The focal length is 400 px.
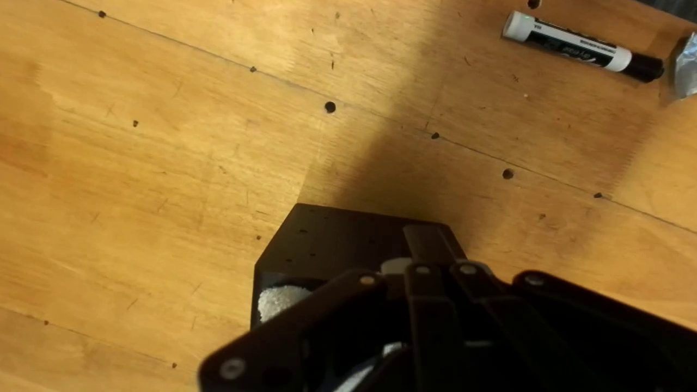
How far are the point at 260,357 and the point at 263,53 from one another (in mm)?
282

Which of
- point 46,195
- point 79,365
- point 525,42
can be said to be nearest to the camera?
point 525,42

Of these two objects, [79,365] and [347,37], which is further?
[79,365]

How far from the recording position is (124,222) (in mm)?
366

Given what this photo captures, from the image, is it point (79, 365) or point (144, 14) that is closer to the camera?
point (144, 14)

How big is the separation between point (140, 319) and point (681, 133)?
0.504m

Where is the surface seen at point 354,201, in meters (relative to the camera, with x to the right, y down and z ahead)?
(0.004, 0.003, 0.349)

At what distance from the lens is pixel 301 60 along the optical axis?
1.051 feet

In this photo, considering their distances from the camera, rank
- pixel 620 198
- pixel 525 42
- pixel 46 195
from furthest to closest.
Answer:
1. pixel 46 195
2. pixel 620 198
3. pixel 525 42

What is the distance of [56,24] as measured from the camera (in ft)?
1.065

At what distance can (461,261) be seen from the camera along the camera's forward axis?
0.135 meters

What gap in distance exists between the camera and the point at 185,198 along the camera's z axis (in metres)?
0.357

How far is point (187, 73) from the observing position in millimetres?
328

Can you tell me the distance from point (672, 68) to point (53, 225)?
53.7 cm

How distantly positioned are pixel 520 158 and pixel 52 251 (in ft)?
1.421

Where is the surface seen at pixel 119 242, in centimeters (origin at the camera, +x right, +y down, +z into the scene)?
(-21.4, 4.1, 37.2)

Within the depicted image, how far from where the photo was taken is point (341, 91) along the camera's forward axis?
325 mm

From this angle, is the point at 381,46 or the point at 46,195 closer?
the point at 381,46

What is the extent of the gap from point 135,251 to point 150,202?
0.170ft

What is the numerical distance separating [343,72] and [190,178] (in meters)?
0.162

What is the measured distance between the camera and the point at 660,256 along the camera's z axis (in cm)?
34.6

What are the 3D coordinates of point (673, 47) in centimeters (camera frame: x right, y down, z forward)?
(24.3, -11.4, 30.1)

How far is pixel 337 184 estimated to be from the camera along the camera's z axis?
1.133 ft
